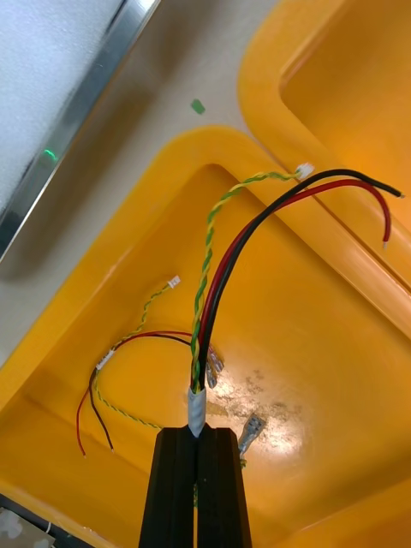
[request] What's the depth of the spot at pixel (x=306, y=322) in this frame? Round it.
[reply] Looks like 23 cm.
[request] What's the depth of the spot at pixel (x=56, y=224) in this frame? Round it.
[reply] Looks like 23 cm.
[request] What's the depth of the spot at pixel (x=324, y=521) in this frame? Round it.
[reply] Looks like 32 cm.
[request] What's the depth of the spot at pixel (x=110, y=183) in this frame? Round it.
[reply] Looks like 21 cm.
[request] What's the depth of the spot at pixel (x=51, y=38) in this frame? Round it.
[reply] Looks like 17 cm.
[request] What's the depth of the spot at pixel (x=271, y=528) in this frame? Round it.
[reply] Looks like 34 cm.
